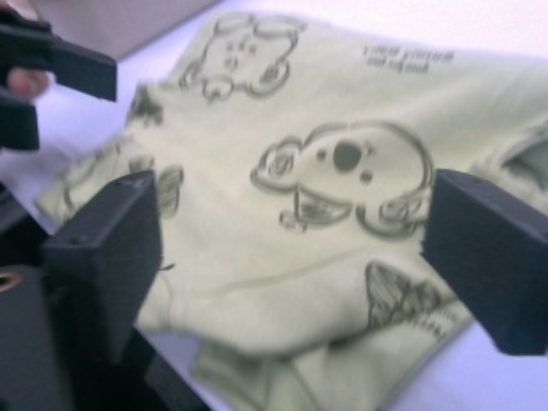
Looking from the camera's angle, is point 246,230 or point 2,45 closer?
point 246,230

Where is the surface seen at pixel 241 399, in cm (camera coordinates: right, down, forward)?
(-1.2, 7.0, 13.9)

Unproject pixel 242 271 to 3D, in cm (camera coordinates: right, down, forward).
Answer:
(-1.4, 2.8, 16.8)

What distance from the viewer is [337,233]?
17.4 centimetres

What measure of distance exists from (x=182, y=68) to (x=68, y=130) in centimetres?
11.1

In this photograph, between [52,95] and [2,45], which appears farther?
[52,95]

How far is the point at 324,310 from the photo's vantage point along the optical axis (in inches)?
5.86

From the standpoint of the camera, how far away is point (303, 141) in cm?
21.2

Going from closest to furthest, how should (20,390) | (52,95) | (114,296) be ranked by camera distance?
1. (20,390)
2. (114,296)
3. (52,95)

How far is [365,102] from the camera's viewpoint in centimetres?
20.8

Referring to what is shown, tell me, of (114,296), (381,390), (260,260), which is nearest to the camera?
(114,296)

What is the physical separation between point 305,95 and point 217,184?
74 millimetres

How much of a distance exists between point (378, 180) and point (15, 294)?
0.16 m

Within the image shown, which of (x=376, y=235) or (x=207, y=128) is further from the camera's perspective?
(x=207, y=128)

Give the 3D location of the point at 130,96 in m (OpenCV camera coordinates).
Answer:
(-0.122, -0.093, 0.326)

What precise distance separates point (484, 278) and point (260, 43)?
8.58 inches

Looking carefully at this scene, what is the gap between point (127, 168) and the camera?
229mm

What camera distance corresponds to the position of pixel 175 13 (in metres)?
0.40

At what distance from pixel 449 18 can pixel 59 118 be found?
32.9 centimetres

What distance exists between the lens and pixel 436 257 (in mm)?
99

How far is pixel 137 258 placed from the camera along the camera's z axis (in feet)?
0.28

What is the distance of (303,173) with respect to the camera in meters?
0.20

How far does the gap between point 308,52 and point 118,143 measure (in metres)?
0.13
